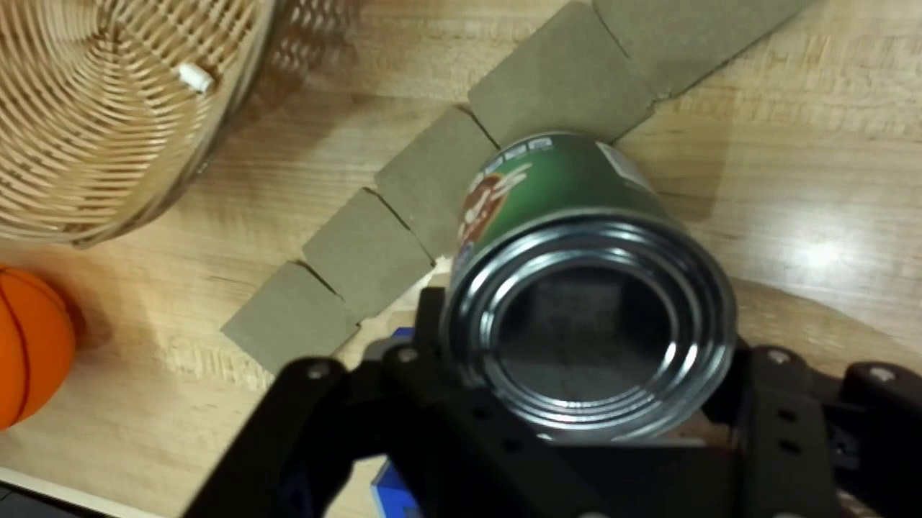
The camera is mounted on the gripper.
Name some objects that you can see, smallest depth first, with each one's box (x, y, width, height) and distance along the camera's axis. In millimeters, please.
- brown cardboard strip: [594, 0, 217, 98], 162 mm
- brown cardboard strip: [469, 1, 186, 145], 175 mm
- small white cylinder: [178, 63, 37, 30], 202 mm
- brown cardboard strip: [375, 107, 121, 151], 206 mm
- wicker basket: [0, 0, 336, 246], 225 mm
- brown cardboard strip: [303, 189, 129, 130], 227 mm
- brown cardboard strip: [222, 263, 137, 110], 249 mm
- orange ball: [0, 265, 76, 165], 256 mm

